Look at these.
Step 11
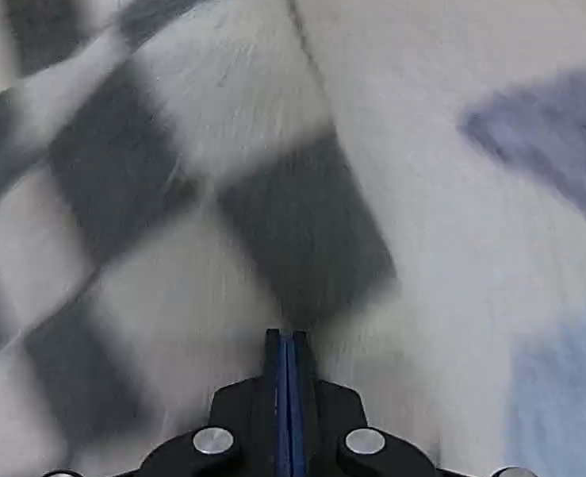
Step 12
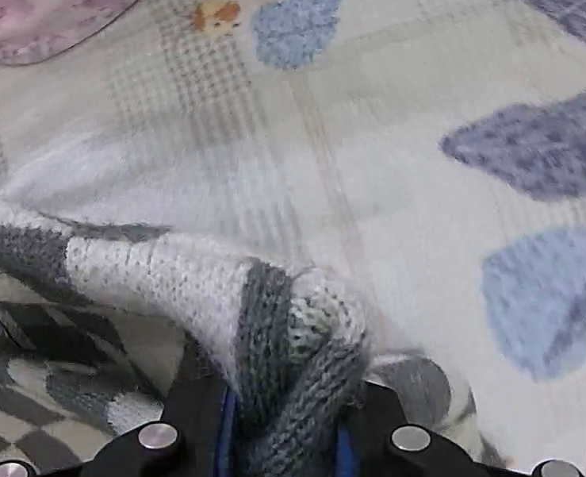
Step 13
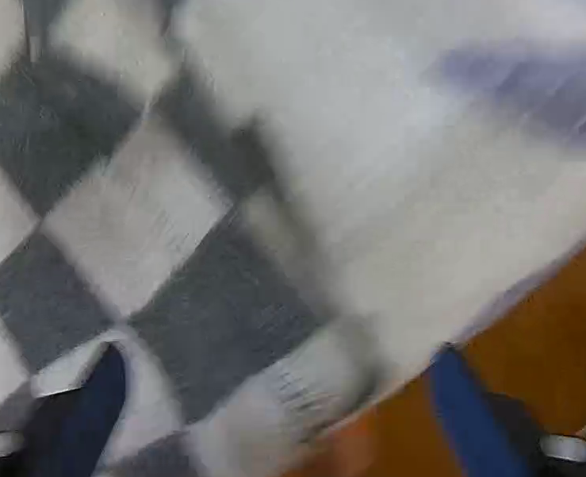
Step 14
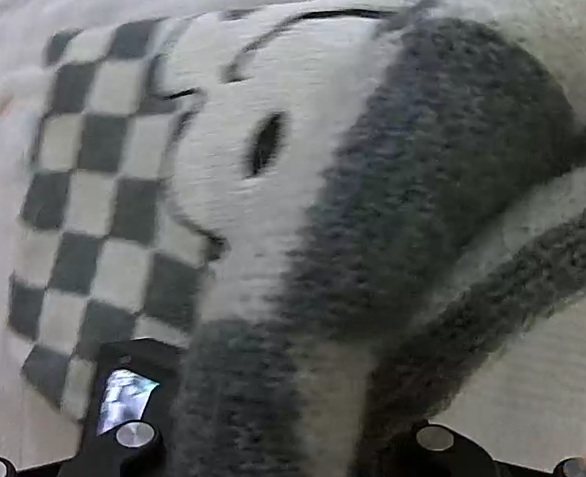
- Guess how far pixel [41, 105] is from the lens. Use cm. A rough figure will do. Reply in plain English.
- Pixel [41, 105] is at a depth of 49 centimetres.
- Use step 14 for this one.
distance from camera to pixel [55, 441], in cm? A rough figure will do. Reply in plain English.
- The camera is separated from pixel [55, 441] by 39 centimetres.
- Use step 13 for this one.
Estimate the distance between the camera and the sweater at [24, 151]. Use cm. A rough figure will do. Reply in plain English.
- The camera sees the sweater at [24, 151] at a depth of 17 centimetres.
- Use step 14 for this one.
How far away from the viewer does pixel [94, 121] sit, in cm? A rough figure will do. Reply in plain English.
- The depth of pixel [94, 121] is 41 centimetres.
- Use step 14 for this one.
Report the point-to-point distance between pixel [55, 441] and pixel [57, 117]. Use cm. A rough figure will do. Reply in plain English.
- Going straight from pixel [55, 441] to pixel [57, 117] covers 32 centimetres.
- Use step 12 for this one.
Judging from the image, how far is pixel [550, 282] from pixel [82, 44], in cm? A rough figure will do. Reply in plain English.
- Pixel [550, 282] and pixel [82, 44] sit about 37 centimetres from each other.
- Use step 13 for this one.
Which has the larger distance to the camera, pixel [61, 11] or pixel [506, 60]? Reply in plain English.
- Checking pixel [61, 11] against pixel [506, 60], the farther from the camera turns out to be pixel [506, 60].
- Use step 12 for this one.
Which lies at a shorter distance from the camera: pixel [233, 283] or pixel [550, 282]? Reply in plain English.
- Looking at pixel [233, 283] and pixel [550, 282], what sits nearer the lens is pixel [233, 283].
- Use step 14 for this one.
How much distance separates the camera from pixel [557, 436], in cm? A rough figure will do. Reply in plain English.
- Pixel [557, 436] is at a depth of 22 centimetres.
